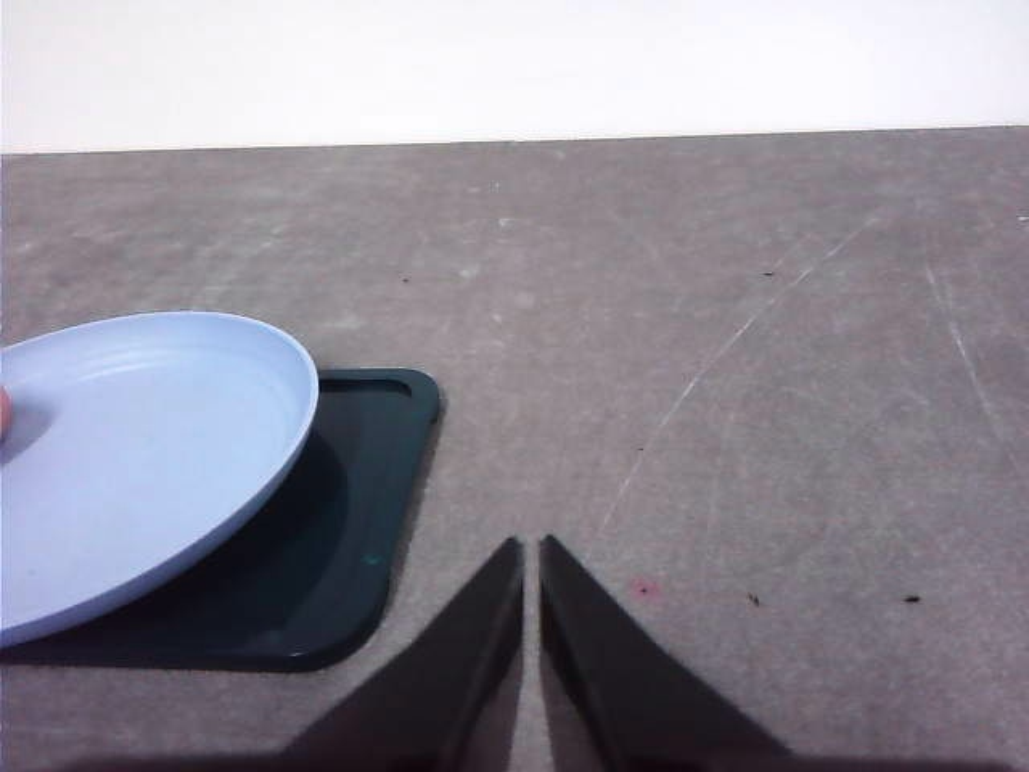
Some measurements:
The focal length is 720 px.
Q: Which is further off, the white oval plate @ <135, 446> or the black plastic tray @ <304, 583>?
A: The white oval plate
